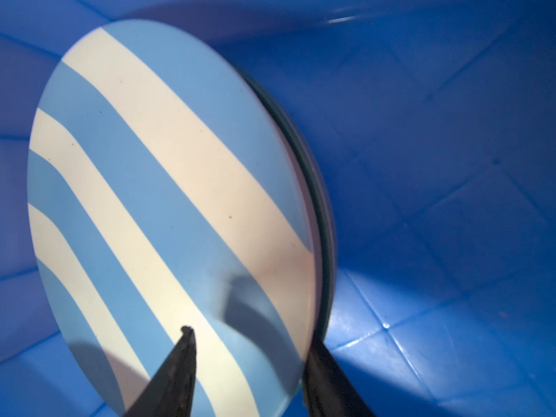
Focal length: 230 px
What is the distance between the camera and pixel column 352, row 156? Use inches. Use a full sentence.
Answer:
Pixel column 352, row 156 lies at roughly 4.6 inches from the camera.
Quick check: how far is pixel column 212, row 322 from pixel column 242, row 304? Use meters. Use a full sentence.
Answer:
Measured point to point, pixel column 212, row 322 and pixel column 242, row 304 are 0.021 meters apart.
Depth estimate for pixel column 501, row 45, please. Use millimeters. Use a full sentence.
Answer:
From the lens, pixel column 501, row 45 is about 95 millimeters away.
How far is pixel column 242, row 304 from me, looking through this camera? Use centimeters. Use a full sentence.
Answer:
Seen from the camera, pixel column 242, row 304 lies at a depth of 9.7 centimeters.
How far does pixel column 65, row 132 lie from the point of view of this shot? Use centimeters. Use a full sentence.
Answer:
From the viewpoint of this photo, pixel column 65, row 132 is 12.4 centimeters away.
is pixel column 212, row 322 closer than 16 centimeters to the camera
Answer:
Yes.
